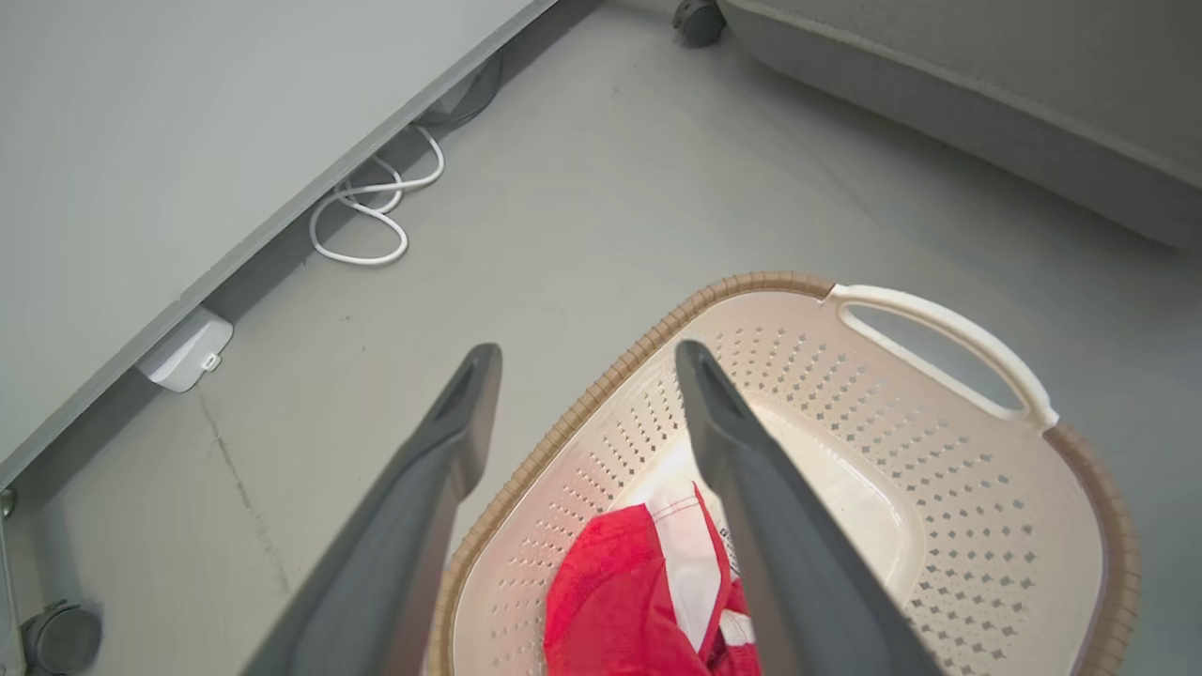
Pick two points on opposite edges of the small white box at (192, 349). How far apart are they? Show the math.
Actual size ≈ 9.5 cm
Endpoints: (155, 383), (225, 320)
Size in the image = √((225 - 155)² + (383 - 320)²) = 94 px
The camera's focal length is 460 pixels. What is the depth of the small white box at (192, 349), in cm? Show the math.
Distance = focal length × actual size / size in the image = 460 × 9.5 / 94 = 46.5 cm
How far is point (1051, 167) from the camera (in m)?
0.344
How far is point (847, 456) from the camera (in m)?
0.336
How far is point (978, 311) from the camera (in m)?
0.376
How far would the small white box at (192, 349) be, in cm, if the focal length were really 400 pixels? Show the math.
Distance = focal length × actual size / size in the image = 400 × 9.5 / 94 = 40.4 cm
